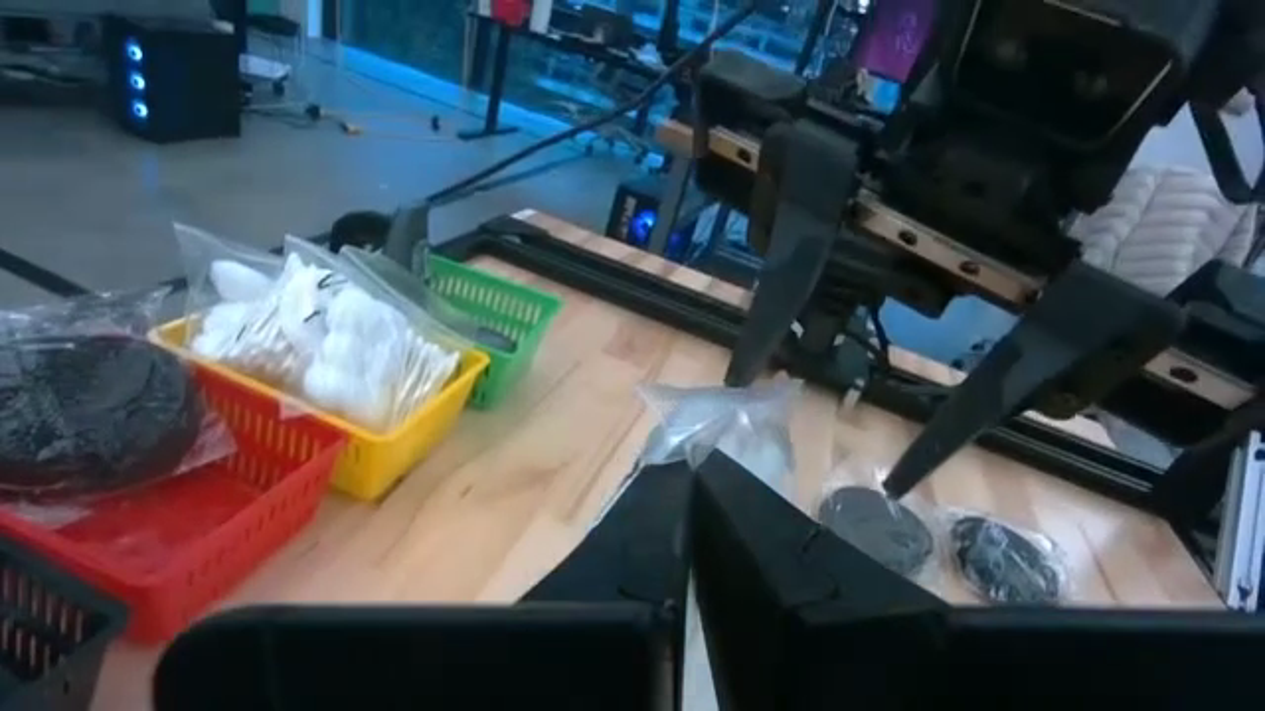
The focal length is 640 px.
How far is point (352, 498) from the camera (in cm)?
35.7
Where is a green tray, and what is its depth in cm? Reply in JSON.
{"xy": [516, 309], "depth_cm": 52.0}
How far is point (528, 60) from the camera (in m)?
4.363
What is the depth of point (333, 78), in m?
4.513
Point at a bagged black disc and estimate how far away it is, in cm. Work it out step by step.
Position in the image: (103, 407)
Edge pixels: (102, 336), (102, 492)
Size in the image = 492 - 336 = 156 px
Physical size ≈ 7.4 cm
Depth = focal length * physical size / size in the image = 640 * 7.4 / 156 = 30.4 cm
